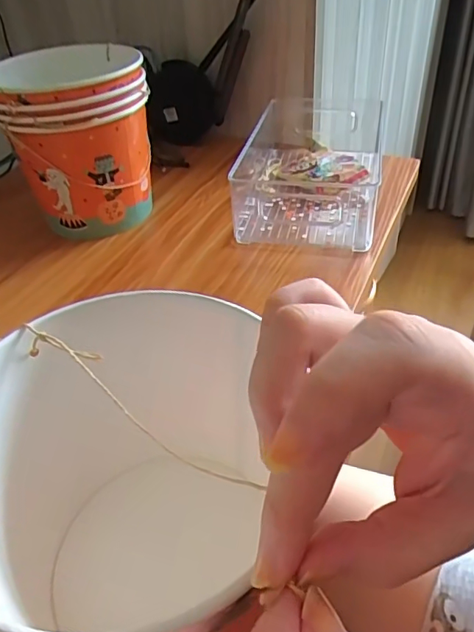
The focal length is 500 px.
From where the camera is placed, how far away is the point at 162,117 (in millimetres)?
735

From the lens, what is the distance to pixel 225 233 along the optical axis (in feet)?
1.837

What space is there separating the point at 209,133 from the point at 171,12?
0.163 meters

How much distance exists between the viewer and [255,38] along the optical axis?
2.072 feet

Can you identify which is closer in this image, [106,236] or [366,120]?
[106,236]

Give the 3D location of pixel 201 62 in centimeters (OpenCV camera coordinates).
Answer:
(-4.9, -34.8, 68.5)

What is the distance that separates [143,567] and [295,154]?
1.814ft

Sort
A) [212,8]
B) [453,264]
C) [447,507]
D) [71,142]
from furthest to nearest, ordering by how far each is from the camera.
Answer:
[453,264] → [212,8] → [71,142] → [447,507]

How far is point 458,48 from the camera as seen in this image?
214.1 centimetres

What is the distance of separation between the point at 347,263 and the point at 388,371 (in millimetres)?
404

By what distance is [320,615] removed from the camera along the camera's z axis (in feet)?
0.476

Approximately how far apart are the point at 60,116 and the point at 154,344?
0.305m

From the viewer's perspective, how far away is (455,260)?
1727 millimetres

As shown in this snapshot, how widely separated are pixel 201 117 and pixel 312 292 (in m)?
0.604

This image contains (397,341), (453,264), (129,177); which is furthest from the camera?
(453,264)

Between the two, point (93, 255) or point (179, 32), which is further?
point (179, 32)

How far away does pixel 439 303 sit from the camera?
66.67 inches

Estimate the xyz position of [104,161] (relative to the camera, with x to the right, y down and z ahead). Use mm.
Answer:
(-137, -159, 515)

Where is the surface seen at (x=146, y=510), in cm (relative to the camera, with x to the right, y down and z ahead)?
(-5.7, 12.3, 31.9)

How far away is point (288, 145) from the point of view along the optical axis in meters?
0.744

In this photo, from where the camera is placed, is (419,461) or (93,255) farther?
(93,255)

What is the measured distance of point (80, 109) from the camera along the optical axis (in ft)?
1.551
